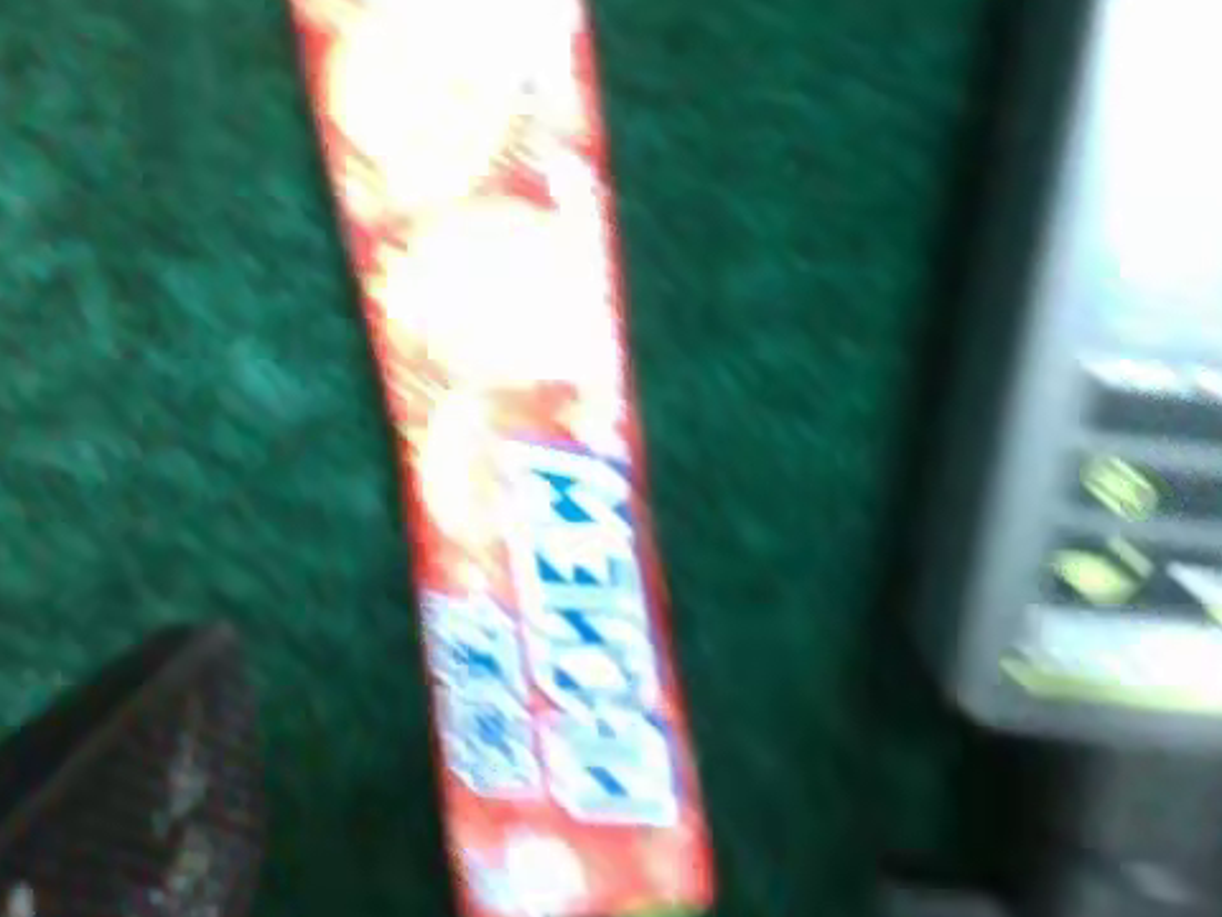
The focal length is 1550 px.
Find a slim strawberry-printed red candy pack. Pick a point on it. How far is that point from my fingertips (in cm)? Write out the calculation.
Where the fingertips would meet: pixel (831, 706), depth ≈ 12.0 cm
Slim strawberry-printed red candy pack: pixel (441, 14), depth ≈ 16.7 cm
Forward = object depth - fingertip depth = 16.7 - 12.0 = 4.7 cm
Right of the fingertips ≈ -4.1 cm
Down from the fingertips ≈ -6.3 cm
Distance = √(forward² + right² + down²) = √(4.7² + (-4.1)² + (-6.3)²) = 8.9 cm
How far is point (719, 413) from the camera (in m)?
0.19
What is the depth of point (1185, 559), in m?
0.17
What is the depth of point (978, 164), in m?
0.19
